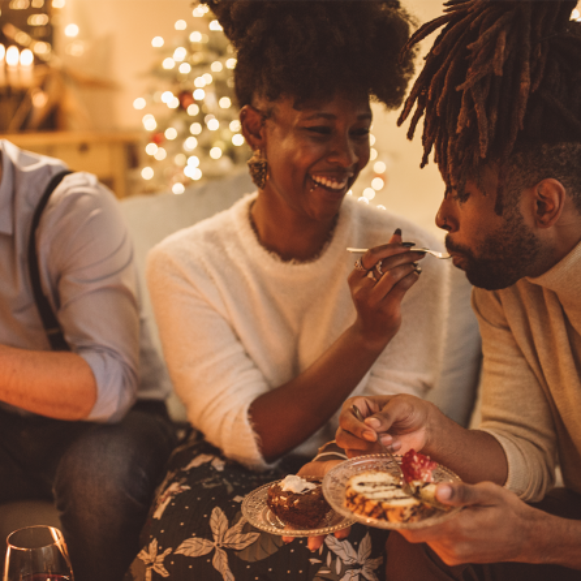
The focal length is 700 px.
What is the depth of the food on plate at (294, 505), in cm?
109.0
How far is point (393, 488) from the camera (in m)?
0.945
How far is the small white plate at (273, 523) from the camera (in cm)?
110.9
